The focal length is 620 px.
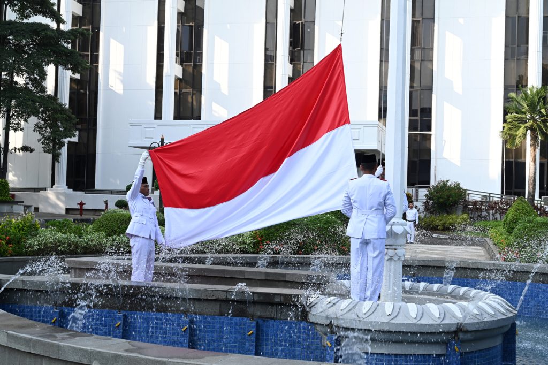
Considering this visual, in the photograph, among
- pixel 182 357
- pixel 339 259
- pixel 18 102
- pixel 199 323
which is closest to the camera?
pixel 182 357

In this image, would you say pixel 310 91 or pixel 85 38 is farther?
pixel 85 38

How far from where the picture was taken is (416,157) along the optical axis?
3759 centimetres

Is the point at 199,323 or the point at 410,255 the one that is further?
the point at 410,255

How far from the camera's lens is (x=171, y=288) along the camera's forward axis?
6.99m

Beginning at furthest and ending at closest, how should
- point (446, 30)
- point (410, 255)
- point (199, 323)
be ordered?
point (446, 30) → point (410, 255) → point (199, 323)

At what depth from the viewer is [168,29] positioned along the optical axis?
37.8 metres

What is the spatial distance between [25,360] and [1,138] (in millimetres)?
38816

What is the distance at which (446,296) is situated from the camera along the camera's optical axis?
24.4 feet

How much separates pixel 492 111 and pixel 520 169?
12.8ft

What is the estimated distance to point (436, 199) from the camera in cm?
3222

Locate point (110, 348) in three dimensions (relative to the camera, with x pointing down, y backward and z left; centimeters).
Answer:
(126, -471, 124)

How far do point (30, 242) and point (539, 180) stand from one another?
3191cm

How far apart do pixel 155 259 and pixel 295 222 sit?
3.27 meters

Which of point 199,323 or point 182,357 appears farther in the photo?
point 199,323

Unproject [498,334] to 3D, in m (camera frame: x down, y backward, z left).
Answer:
(1.52, -6.19, -2.24)

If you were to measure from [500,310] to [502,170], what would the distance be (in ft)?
105

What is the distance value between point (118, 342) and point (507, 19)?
36.9 metres

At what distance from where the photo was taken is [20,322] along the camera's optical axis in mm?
5516

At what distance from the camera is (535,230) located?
12.6 metres

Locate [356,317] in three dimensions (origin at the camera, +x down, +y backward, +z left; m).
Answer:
(1.26, -5.79, -0.77)

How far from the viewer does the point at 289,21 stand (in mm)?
37219

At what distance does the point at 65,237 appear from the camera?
1300cm
